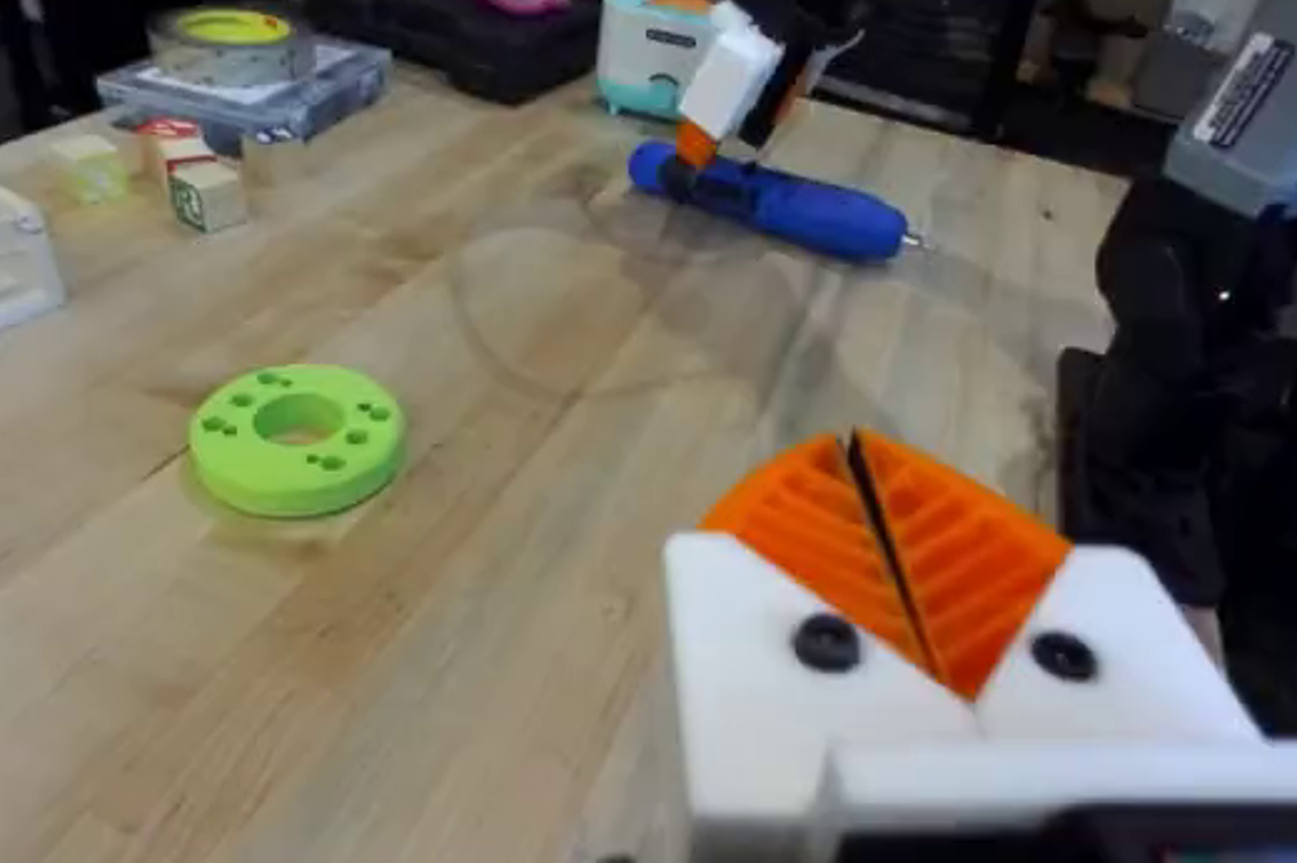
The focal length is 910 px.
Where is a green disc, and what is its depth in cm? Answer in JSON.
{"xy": [295, 430], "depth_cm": 41.7}
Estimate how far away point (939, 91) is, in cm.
169.7
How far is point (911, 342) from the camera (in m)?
0.56
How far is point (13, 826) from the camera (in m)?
0.27
